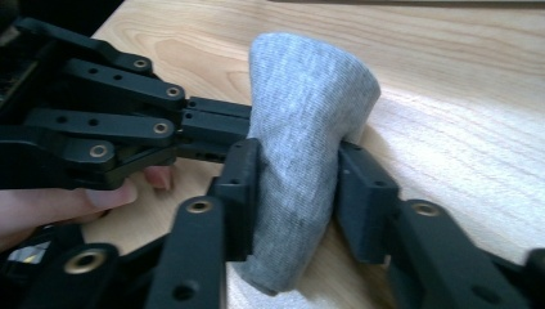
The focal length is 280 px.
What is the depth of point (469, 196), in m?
0.088
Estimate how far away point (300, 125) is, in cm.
8.2
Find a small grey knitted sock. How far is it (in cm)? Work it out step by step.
Position in the image: (315, 86)
Edge pixels: (300, 274), (317, 42)
Size in the image = sqrt((317 - 300)^2 + (274 - 42)^2) = 233 px
Physical size: about 7.0 cm
Distance = focal length * physical size / size in the image = 280 * 7.0 / 233 = 8.4 cm
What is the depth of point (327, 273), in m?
0.098
